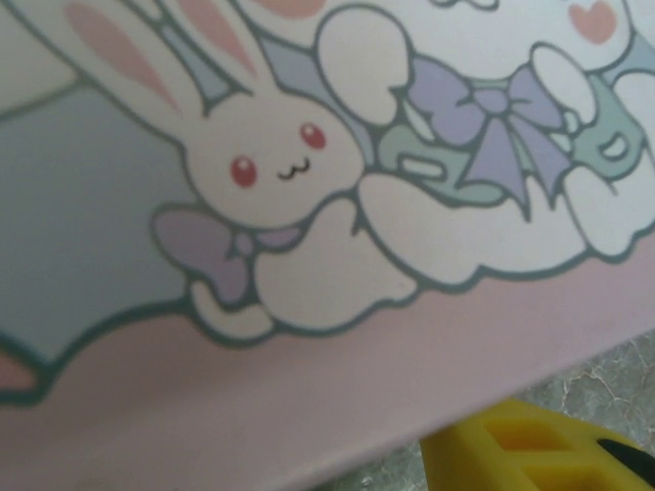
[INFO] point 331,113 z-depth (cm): 6.0
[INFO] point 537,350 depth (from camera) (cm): 6.7
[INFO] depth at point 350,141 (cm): 6.1
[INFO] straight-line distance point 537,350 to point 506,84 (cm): 4.6
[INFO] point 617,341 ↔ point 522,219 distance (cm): 2.9
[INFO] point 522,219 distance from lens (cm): 6.8
